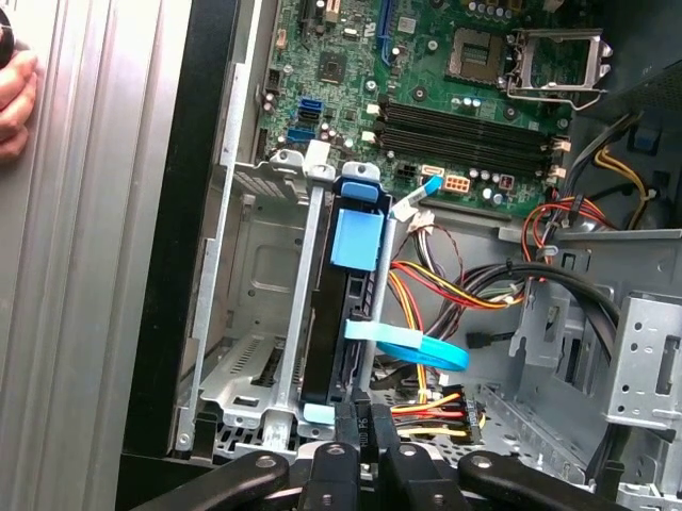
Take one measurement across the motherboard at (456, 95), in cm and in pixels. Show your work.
Physical span ≈ 24.3 cm
Endpoints: (268, 68), (571, 113)
Span in the image = √((571 - 268)² + (113 - 68)²) = 306 px
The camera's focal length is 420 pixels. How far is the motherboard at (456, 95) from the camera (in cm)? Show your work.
Depth = focal length × physical span / span in the image = 420 × 24.3 / 306 = 33.4 cm
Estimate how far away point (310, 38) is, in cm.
32.8
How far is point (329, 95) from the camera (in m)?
0.330
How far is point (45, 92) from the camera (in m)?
0.339
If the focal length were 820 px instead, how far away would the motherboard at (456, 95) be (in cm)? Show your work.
Depth = focal length × physical span / span in the image = 820 × 24.3 / 306 = 65.1 cm
